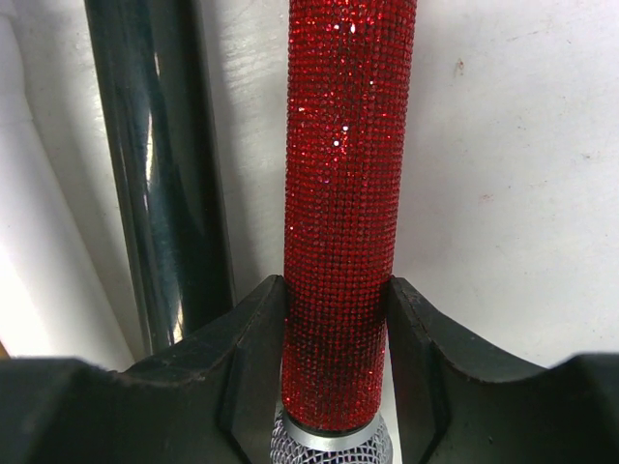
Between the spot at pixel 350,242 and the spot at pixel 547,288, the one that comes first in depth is the spot at pixel 350,242.
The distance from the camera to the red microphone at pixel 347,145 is 0.116m.
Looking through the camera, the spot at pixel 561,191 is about 0.169m away.
